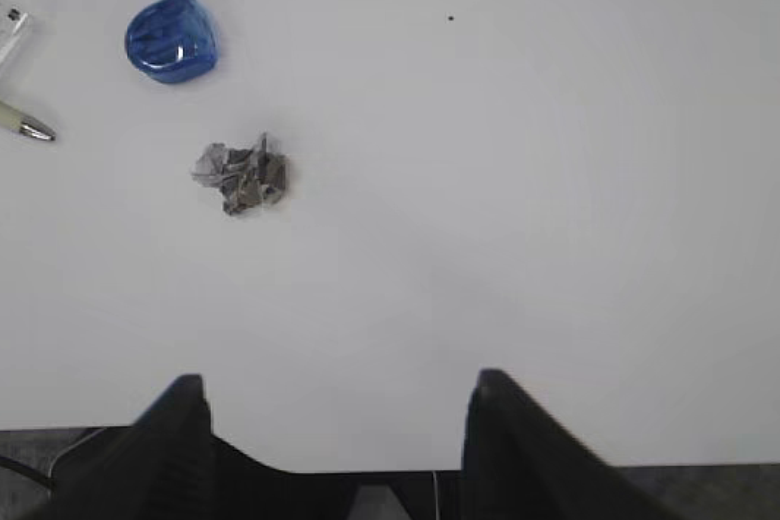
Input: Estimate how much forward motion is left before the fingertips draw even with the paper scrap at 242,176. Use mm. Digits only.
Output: 212
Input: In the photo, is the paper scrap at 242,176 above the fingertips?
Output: yes
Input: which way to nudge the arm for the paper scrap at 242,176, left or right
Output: left
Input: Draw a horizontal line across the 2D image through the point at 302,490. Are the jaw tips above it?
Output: yes
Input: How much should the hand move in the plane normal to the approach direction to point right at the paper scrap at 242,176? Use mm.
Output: left 39, down 35
